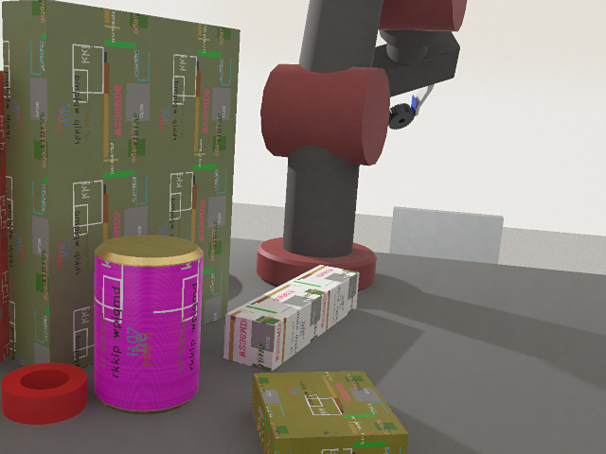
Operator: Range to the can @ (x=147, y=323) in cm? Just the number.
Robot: 43.4
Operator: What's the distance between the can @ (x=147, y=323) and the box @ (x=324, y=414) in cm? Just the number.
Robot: 12.8
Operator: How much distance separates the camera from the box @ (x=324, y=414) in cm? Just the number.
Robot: 41.1
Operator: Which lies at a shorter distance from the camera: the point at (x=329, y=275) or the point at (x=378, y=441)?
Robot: point at (x=378, y=441)
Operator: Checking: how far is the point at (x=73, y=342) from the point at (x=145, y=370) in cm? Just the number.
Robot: 9.3
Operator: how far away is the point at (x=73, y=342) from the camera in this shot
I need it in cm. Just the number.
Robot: 50.1
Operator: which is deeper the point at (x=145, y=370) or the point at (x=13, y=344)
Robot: point at (x=13, y=344)
